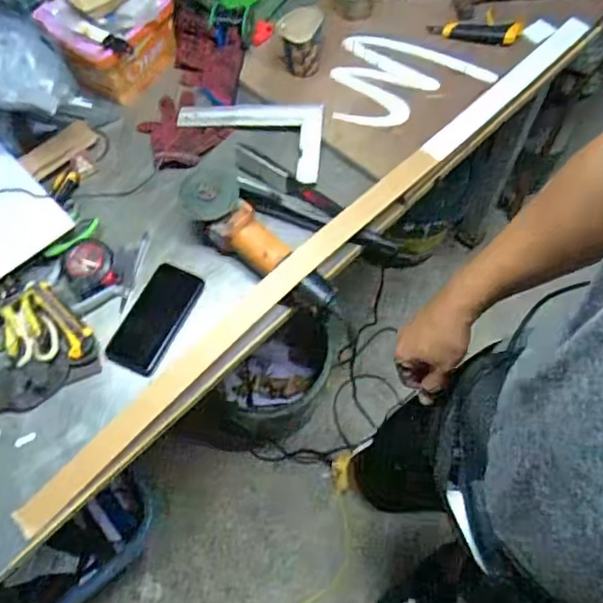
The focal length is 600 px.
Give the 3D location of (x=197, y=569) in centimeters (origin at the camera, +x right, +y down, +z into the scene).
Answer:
(-24.2, 62.0, 139.6)

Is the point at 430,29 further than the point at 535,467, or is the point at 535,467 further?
the point at 430,29

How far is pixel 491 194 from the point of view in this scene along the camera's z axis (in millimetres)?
1593

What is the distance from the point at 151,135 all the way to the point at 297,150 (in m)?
0.252

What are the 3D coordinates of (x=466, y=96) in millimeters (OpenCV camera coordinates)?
(284, -353, 1026)

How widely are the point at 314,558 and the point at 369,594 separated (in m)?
0.143

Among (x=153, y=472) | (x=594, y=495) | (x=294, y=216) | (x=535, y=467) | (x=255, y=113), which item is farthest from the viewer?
(x=153, y=472)

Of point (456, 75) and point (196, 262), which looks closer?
point (196, 262)

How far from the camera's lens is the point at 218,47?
1076 mm

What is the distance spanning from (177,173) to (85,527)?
824 millimetres

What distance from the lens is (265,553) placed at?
1.415 metres

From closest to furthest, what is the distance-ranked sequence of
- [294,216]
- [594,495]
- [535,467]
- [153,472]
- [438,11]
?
[594,495], [535,467], [294,216], [438,11], [153,472]

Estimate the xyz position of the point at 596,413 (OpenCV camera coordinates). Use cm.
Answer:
(18.1, 6.9, 37.5)

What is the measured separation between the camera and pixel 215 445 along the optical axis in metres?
1.462

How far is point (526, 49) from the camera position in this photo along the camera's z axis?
1068 millimetres

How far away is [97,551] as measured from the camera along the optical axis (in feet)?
4.299

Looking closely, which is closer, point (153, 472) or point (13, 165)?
point (13, 165)

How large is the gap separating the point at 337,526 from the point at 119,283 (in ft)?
2.819

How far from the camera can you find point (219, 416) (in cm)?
147.3

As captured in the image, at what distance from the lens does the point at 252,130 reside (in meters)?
1.007

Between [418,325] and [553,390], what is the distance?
23.4 cm

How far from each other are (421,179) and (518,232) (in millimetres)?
381

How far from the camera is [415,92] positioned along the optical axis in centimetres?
102.7
